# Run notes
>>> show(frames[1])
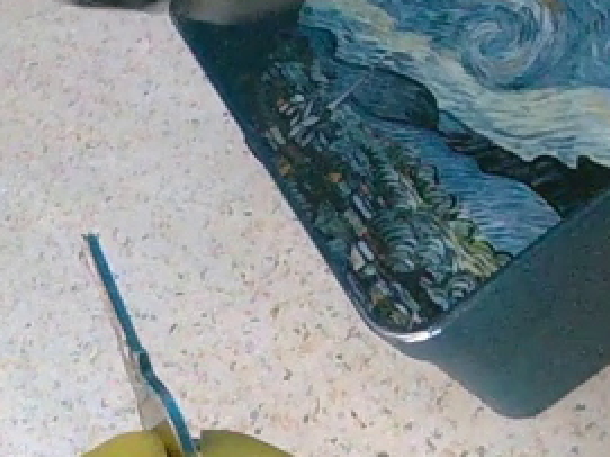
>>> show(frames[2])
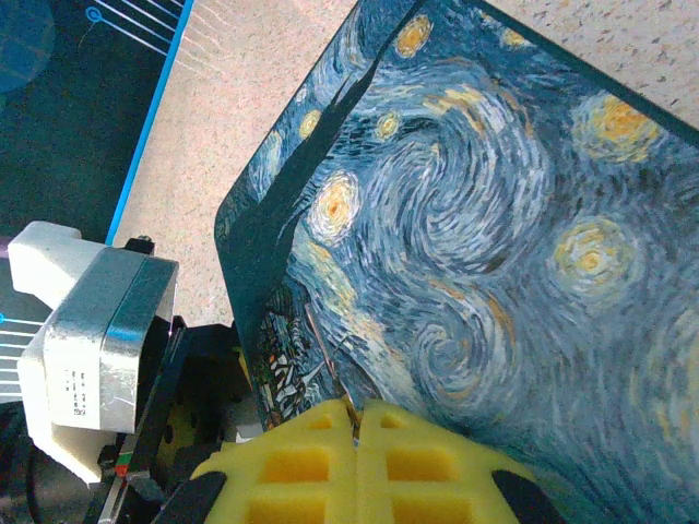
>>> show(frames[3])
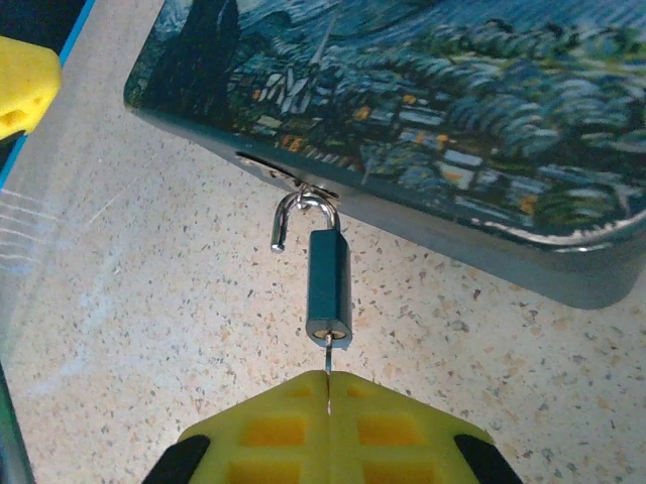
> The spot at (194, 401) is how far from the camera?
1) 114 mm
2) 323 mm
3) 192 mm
3)
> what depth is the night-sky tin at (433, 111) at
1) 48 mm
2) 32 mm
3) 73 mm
3)
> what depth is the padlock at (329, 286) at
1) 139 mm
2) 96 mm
2)
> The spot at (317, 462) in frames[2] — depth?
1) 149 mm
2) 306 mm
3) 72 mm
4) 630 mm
3)
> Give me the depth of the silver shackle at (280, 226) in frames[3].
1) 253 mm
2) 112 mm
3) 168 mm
2)
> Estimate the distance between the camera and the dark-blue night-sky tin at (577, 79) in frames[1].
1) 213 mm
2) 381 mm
1)
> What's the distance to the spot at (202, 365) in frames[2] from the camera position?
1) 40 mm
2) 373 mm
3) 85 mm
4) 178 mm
4)
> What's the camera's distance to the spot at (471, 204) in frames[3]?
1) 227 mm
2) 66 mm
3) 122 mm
2)
